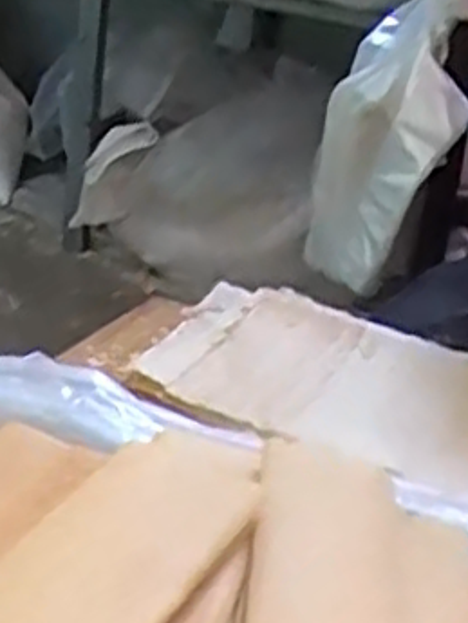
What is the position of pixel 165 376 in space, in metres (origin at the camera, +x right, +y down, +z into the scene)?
(-0.069, 0.065, 1.069)

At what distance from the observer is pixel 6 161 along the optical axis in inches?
105.94

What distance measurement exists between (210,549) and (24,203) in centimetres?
212.2

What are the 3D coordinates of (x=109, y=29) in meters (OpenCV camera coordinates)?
(-0.266, -0.596, 2.275)

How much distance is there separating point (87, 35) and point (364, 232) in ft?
3.43

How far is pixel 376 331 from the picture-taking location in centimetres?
117.6

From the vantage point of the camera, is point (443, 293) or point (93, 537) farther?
point (443, 293)

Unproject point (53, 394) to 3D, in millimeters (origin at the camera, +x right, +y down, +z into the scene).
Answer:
(-164, 75, 957)

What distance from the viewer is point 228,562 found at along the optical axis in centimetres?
68.7

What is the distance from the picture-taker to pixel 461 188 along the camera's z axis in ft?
5.12

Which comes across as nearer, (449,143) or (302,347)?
(302,347)

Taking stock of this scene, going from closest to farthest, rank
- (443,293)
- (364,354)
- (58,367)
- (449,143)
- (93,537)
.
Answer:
1. (93,537)
2. (58,367)
3. (364,354)
4. (443,293)
5. (449,143)

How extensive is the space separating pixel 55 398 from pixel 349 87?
0.74m

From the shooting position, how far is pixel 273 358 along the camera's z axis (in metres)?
1.13

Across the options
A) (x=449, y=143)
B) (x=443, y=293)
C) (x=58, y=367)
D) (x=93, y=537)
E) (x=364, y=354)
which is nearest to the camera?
(x=93, y=537)

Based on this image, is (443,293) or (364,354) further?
(443,293)

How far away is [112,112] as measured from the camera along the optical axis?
2.48 m

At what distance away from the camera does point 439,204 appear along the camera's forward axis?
1514 mm

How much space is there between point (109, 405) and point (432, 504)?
0.29 m

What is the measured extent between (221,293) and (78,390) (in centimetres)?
31.2

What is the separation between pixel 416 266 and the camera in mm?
1552

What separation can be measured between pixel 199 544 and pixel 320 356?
19.49 inches

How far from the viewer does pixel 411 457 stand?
1.02 metres
